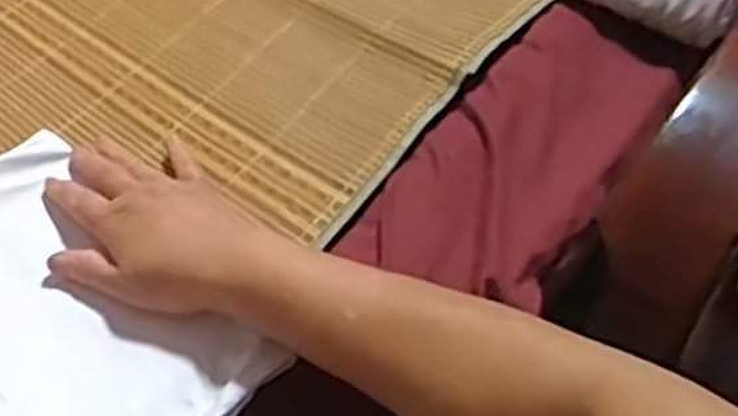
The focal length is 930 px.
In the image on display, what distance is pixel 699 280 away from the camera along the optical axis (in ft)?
1.847

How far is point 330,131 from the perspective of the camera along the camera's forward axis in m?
0.683

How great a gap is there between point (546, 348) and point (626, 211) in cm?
11.8

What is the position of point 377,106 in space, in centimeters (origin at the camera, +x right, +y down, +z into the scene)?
(0.5, -7.6, 69.2)

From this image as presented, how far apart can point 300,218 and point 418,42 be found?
180 millimetres

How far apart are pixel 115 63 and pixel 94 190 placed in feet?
0.531

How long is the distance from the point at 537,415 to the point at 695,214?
6.06 inches

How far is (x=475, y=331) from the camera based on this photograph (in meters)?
0.494

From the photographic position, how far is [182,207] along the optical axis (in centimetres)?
58.0

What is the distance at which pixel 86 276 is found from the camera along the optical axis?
0.580 metres

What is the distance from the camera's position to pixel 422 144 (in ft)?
2.205

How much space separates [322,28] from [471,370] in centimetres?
34.9

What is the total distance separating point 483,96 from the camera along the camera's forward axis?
703mm

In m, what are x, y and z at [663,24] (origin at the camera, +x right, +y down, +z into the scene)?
(0.225, -0.144, 0.742)

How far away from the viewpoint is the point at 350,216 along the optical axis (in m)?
0.640

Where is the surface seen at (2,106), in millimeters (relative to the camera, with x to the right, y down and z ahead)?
(-286, -79, 696)

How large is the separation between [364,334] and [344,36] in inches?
11.92

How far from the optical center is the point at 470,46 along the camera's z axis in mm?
709
